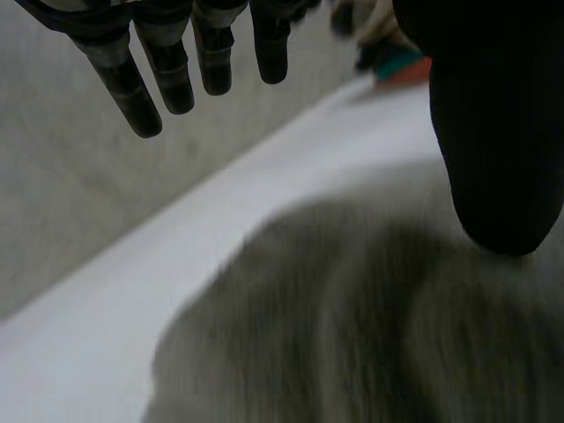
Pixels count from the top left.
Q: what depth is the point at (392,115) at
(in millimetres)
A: 470 mm
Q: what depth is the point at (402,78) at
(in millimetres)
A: 576 mm
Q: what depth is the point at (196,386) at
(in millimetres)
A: 203 mm
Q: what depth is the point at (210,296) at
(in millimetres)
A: 283 mm
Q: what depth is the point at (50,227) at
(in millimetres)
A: 560 mm
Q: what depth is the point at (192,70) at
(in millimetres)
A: 668 mm
